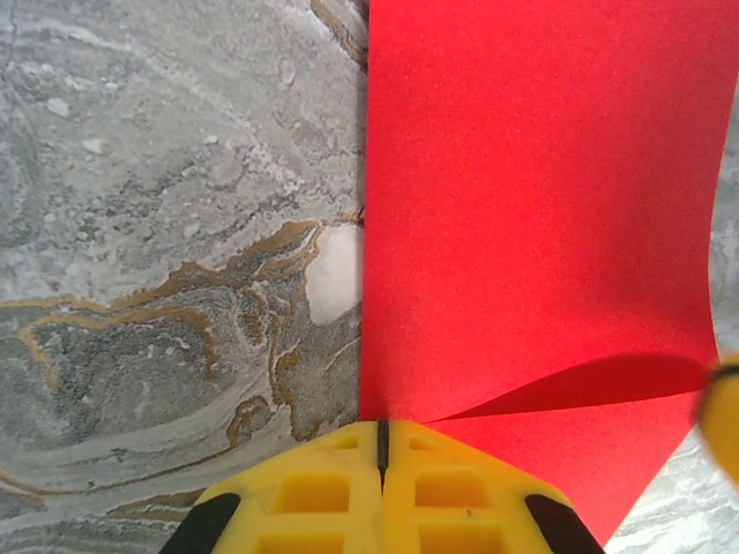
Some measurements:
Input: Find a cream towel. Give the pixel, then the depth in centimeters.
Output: I can't find the cream towel in this picture.
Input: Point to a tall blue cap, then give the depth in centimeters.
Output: This image doesn't seem to have a tall blue cap in it.
